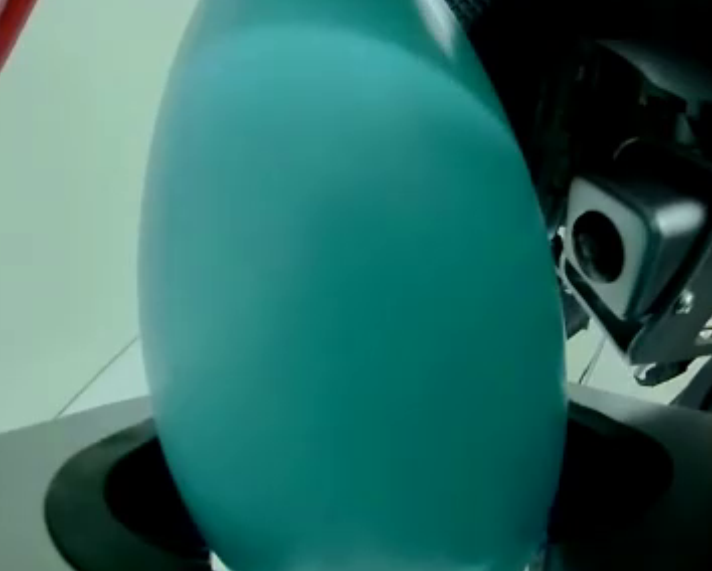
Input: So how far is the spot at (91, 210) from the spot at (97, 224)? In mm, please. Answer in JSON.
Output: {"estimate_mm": 53}
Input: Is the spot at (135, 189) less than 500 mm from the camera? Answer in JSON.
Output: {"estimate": false}
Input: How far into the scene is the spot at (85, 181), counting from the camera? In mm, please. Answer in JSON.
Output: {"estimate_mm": 740}
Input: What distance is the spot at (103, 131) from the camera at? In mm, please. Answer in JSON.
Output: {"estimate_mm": 741}
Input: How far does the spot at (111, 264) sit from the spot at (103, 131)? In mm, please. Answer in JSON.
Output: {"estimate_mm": 459}
